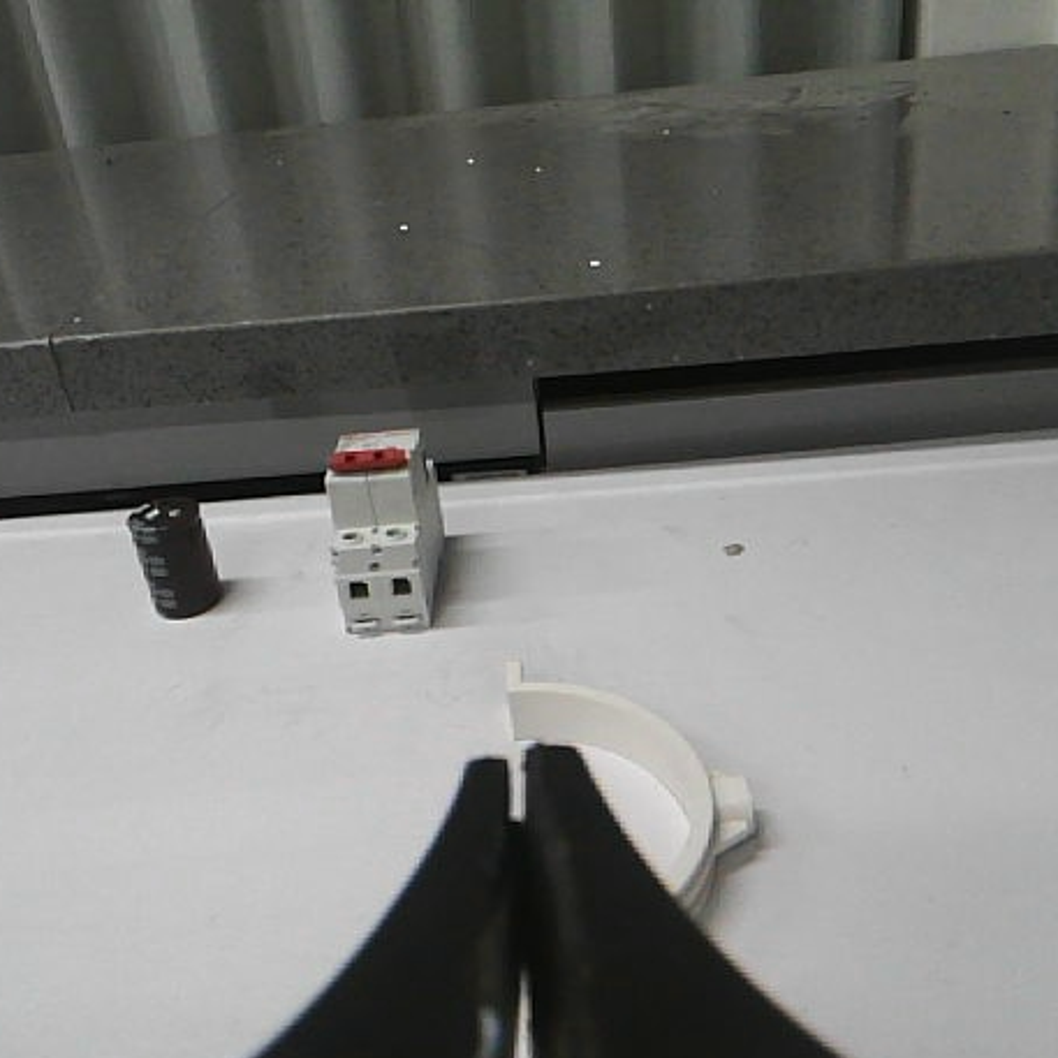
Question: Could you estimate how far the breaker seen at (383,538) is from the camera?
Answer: 45.8 centimeters

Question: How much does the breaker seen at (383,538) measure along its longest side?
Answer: 8.3 centimeters

